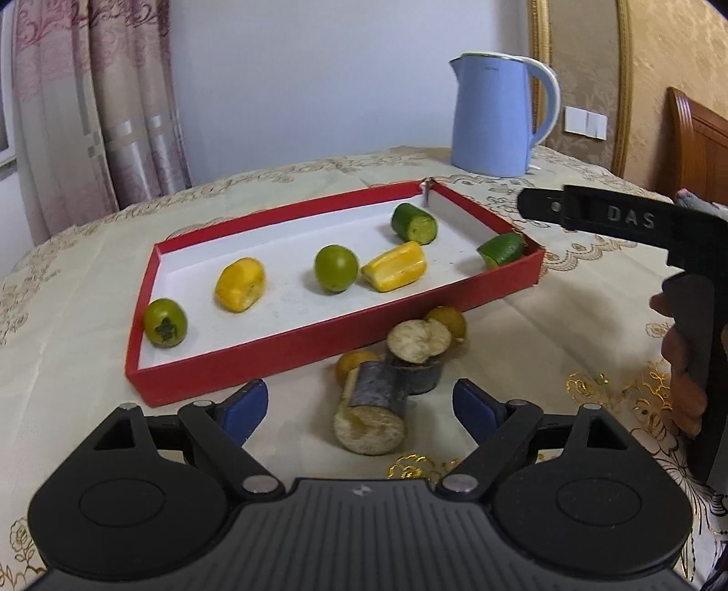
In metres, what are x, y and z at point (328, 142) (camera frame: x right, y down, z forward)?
(-0.119, -0.583, 1.126)

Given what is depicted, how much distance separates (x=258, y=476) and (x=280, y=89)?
1.267 meters

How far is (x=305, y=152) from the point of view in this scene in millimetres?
1153

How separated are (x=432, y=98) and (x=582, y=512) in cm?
124.5

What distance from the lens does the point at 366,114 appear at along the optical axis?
1.063 m

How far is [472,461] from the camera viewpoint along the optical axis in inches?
2.63

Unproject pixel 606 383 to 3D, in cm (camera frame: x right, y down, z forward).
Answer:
(15.7, 5.1, 17.4)

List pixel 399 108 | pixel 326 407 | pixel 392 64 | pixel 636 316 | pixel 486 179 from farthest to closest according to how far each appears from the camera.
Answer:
1. pixel 399 108
2. pixel 392 64
3. pixel 486 179
4. pixel 636 316
5. pixel 326 407

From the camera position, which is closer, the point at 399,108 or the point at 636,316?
the point at 636,316

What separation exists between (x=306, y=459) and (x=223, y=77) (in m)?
1.309

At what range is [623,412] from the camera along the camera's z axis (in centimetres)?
15.3

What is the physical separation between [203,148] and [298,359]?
126.2 centimetres

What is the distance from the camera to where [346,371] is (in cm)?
17.9

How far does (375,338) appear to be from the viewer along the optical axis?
8.59 inches

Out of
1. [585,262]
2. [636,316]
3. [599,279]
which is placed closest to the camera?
[636,316]

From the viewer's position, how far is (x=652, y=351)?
189 mm

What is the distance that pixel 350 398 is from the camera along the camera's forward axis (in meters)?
0.152

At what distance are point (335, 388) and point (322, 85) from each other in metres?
1.147

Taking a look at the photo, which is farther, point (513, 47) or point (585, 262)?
point (513, 47)

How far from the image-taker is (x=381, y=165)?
0.591 meters

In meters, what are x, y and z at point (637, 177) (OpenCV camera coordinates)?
(1.022, -0.471, 0.885)

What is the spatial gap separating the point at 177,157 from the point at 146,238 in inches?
32.32
